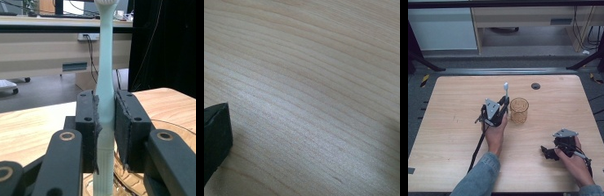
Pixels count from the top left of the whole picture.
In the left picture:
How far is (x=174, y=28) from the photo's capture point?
1360 millimetres

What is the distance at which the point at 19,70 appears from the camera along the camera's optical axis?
135.3 centimetres

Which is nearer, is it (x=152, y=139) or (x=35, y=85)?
(x=152, y=139)

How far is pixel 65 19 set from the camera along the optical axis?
1.354 m

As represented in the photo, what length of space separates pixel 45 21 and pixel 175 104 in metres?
1.113

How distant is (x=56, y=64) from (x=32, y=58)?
0.618 feet

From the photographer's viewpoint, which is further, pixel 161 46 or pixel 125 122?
pixel 161 46

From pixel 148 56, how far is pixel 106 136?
4.568 ft

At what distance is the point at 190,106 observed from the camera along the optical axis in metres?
0.461

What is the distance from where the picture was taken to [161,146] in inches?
2.67

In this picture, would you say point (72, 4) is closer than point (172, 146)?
No

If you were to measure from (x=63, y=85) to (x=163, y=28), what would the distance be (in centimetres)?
125.4

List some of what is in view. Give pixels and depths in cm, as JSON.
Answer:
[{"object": "pale green toothbrush", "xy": [104, 91], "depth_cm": 9.6}]

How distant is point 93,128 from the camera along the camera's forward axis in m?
0.079

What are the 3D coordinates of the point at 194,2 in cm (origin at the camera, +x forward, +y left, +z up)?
(127.3, -62.9, 62.6)

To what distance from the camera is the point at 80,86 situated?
2172mm

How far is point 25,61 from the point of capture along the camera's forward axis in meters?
1.346

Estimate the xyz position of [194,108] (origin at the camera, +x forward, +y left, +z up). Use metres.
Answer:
(0.449, -0.219, -0.024)
